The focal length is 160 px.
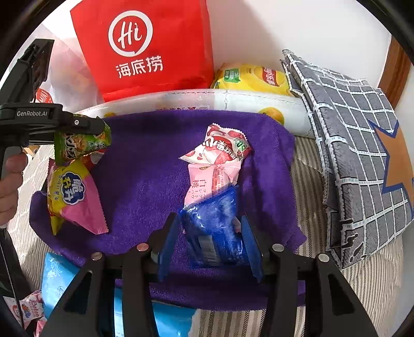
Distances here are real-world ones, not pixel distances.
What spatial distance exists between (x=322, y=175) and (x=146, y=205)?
0.199m

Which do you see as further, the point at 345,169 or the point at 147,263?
the point at 345,169

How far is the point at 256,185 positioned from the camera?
0.511 feet

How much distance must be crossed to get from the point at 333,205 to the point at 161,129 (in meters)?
0.232

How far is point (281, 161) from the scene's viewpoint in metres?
0.146

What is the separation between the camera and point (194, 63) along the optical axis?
188mm

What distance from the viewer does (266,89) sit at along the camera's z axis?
0.733 feet

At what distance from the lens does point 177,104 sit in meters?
0.196

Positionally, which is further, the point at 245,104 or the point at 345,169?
the point at 245,104

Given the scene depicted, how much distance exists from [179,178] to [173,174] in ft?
0.033

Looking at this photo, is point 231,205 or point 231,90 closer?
point 231,205

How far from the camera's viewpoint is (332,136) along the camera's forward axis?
0.121m

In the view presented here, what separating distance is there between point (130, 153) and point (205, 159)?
11.1 cm

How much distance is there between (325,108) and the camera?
129 millimetres

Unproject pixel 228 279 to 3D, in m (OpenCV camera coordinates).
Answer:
(0.016, 0.088, 0.115)

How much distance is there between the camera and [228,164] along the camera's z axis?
149 millimetres

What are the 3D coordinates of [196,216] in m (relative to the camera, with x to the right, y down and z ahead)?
(-0.009, 0.028, 0.110)
